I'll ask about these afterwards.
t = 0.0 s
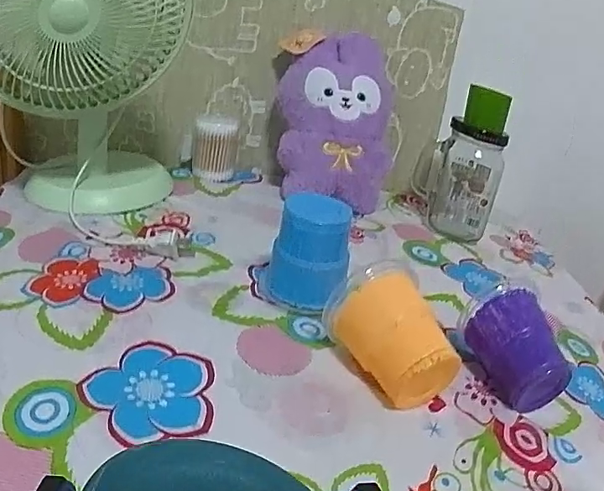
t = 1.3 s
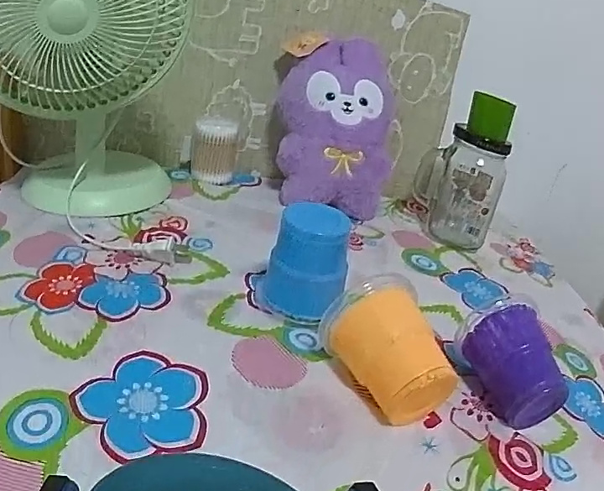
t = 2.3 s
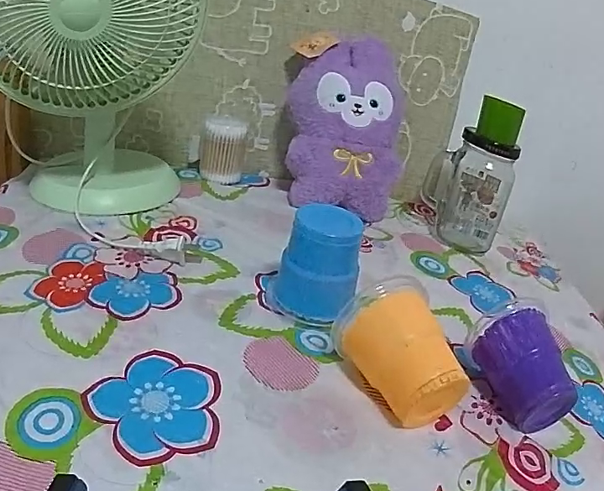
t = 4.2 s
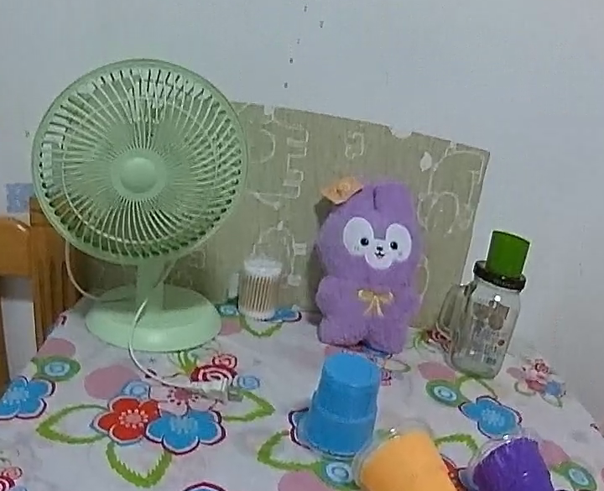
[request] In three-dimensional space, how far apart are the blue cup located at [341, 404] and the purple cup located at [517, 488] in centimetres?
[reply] 17.1 centimetres
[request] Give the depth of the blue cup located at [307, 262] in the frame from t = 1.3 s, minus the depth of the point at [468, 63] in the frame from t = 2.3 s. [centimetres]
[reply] -27.7 centimetres
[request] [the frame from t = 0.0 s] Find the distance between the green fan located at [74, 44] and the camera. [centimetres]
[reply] 39.6 centimetres
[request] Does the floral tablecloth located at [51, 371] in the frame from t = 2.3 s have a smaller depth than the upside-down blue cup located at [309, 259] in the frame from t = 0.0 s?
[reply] yes
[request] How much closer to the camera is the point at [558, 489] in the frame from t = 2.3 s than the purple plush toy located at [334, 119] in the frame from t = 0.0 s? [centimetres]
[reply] 28.9 centimetres
